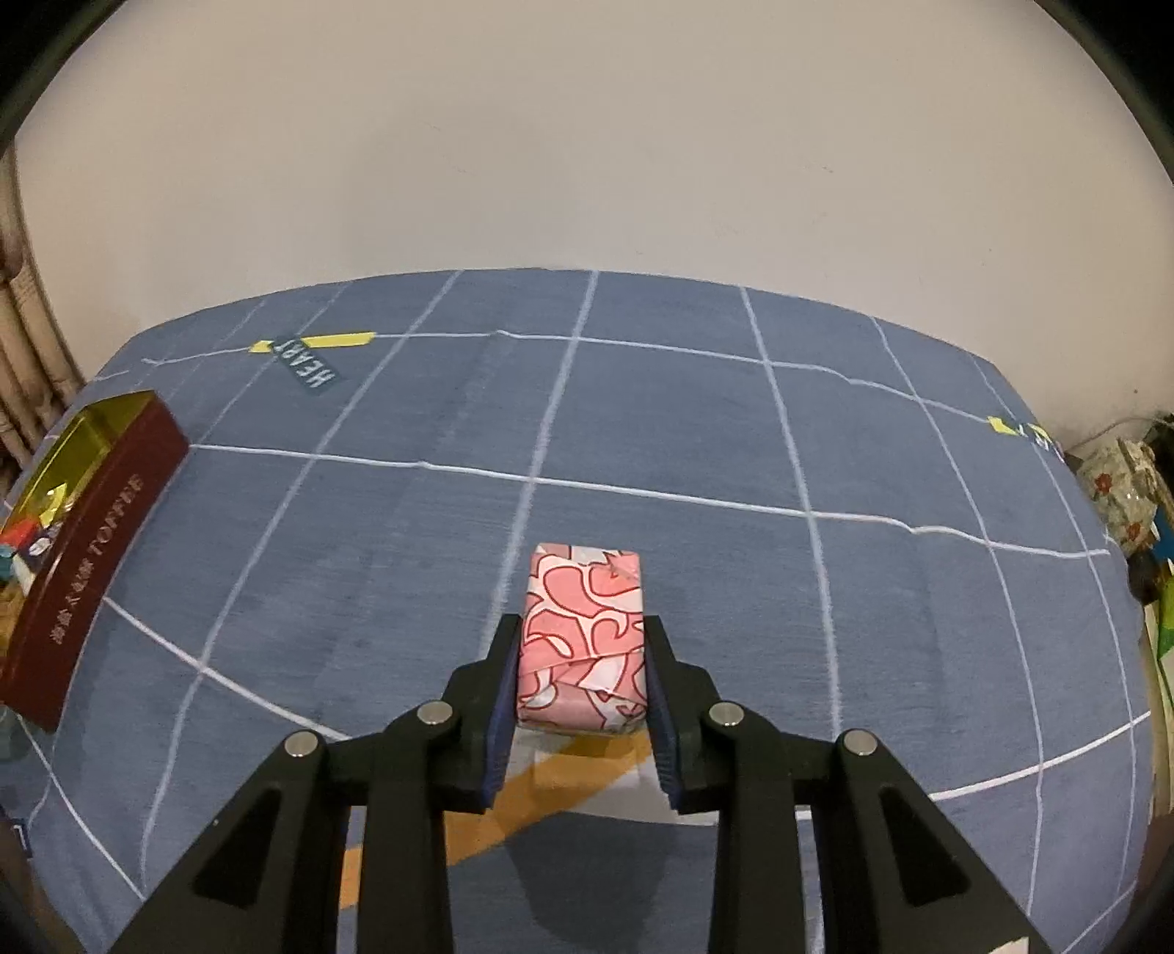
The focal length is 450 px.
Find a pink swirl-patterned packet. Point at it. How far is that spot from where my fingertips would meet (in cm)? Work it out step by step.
Where the fingertips would meet: pixel (582, 631), depth ≈ 12.9 cm
Pink swirl-patterned packet: pixel (583, 635), depth ≈ 10.5 cm
Forward = object depth − fingertip depth = 10.5 − 12.9 = -2.4 cm
Right of the fingertips ≈ 0.0 cm
Down from the fingertips ≈ -0.6 cm
Straight-line distance = √(forward² + right² + down²) = √((-2.4)² + 0.0² + (-0.6)²) = 2.5 cm
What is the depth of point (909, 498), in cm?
19.3
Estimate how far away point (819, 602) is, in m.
0.159
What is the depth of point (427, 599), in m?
0.164
